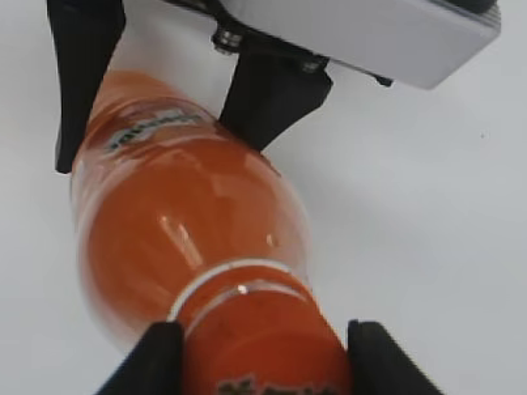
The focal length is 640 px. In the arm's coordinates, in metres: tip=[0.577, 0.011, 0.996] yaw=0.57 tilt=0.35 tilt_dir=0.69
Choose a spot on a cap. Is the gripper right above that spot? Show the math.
Cap: at (264, 387)
Where the gripper would land: (267, 375)
Offset right in the picture ≈ -0.006 m
Offset up in the picture ≈ 0.007 m
Picture right, in the arm's axes = (cos(yaw), sin(yaw)) = (cos(0.57), sin(0.57)) = (0.842, 0.540)
Picture up, in the arm's axes = (-sin(yaw), cos(yaw)) = (-0.540, 0.842)
Move = offset right × picture right + offset up × picture up = -0.006 × (0.842, 0.540) + 0.007 × (-0.540, 0.842) = (-0.009, 0.003) m
New position = tip + move = (0.577, 0.011) + (-0.009, 0.003) = (0.568, 0.014) m
Distance to move = √((-0.009)² + 0.003²) = 0.009 m
Lined up (within 0.02 m)? 0.009 < 0.02, so yes
